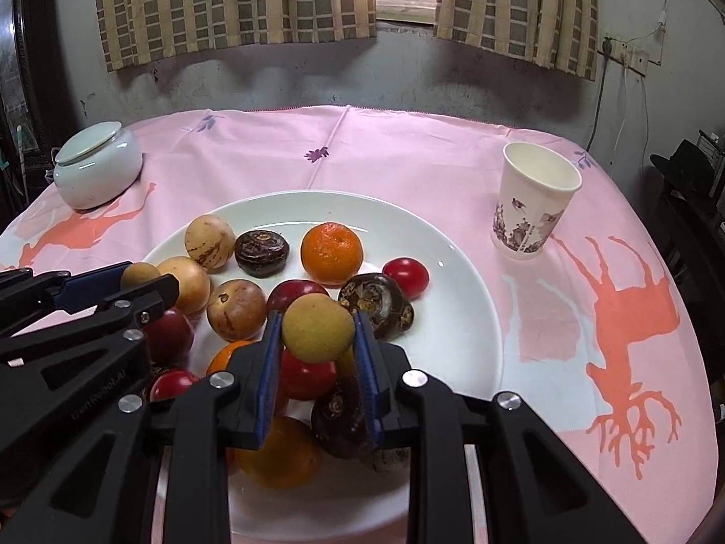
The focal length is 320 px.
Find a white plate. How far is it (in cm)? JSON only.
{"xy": [452, 341], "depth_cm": 18.1}
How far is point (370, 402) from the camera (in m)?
0.073
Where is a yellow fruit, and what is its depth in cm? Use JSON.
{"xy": [316, 327], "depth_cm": 10.5}
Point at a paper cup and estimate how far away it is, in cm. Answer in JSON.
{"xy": [524, 191], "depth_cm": 19.4}
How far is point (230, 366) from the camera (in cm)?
8.6
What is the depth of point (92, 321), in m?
0.088
